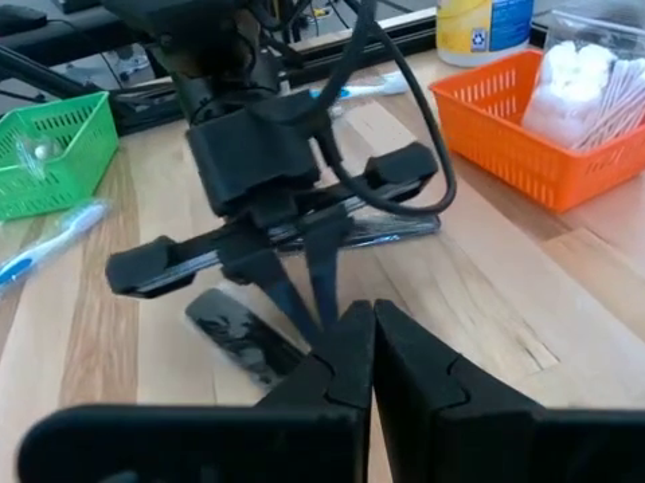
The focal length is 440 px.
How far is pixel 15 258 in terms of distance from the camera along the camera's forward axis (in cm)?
34.8

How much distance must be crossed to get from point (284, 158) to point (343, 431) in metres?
0.170

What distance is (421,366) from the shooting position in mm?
69

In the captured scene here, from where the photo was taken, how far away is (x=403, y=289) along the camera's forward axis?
27.4 centimetres

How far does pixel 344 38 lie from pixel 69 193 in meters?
0.423

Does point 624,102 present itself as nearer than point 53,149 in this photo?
Yes

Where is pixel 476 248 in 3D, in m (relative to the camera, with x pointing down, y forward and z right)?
(0.005, 0.290, 0.103)

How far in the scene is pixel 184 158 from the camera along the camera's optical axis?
0.456 m

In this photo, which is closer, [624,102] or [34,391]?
[34,391]

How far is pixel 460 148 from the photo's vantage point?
36.9cm

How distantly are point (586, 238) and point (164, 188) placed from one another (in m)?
0.353

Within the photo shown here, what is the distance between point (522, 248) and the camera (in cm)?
28.3

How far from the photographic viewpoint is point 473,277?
271 mm

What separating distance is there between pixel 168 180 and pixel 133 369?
0.714ft

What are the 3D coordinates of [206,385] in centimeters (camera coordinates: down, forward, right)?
(8.1, 24.4, -6.5)

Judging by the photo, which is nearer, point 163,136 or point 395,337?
point 395,337

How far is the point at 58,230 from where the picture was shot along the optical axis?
384 mm

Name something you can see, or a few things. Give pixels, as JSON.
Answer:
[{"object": "green basket", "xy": [28, 154]}]
